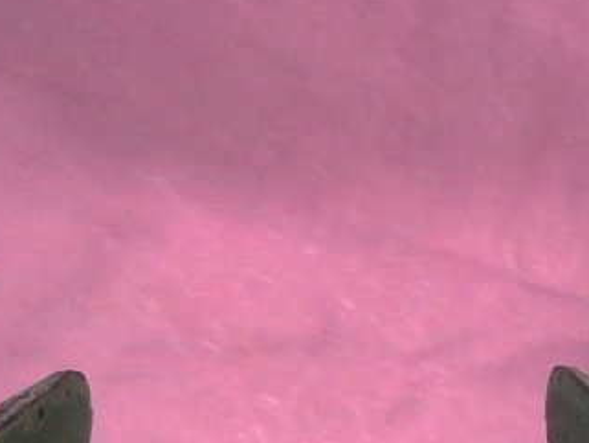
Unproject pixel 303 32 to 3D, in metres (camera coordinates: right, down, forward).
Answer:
(0.002, -0.042, 0.180)

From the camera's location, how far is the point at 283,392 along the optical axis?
0.772 ft

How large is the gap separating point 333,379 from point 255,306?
3.4cm

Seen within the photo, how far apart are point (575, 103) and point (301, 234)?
7.4 cm

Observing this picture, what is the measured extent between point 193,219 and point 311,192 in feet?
0.10

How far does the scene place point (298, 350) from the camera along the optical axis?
0.744 feet

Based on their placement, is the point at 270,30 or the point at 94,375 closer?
the point at 270,30

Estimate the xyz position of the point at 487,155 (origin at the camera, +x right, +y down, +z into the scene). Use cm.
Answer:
(4.7, -1.6, 19.3)

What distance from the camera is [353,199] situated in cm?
20.1

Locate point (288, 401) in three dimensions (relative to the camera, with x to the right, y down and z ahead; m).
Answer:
(-0.002, 0.055, 0.237)

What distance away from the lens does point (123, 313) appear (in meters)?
0.22

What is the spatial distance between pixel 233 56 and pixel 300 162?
3.0 centimetres

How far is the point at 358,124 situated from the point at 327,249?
3.6 centimetres

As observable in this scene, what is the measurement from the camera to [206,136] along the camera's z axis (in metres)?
0.19

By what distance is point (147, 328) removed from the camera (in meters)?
0.22

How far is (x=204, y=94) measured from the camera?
188 millimetres

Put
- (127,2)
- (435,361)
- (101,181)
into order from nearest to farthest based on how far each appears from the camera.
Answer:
(127,2), (101,181), (435,361)

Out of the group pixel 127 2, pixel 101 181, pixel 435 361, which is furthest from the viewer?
pixel 435 361

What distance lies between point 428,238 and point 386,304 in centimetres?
2.4

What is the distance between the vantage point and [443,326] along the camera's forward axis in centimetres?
22.0

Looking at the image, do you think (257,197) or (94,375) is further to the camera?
(94,375)

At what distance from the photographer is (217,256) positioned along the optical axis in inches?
8.31
